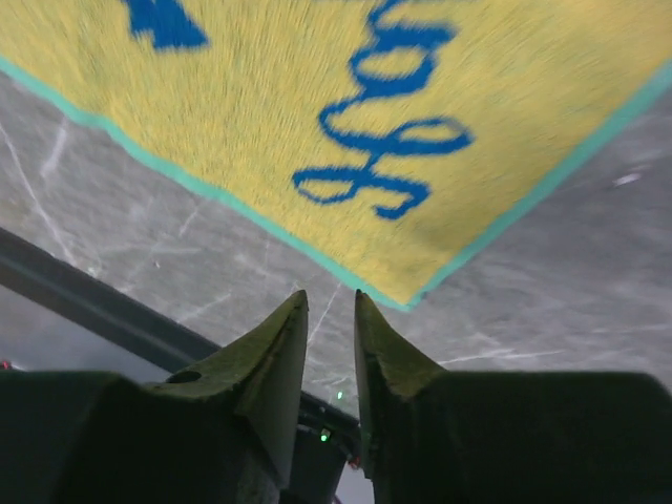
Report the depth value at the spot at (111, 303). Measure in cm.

35

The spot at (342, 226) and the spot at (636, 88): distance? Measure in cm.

12

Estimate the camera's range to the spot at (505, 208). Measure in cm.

15

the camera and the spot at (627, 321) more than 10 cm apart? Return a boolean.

true

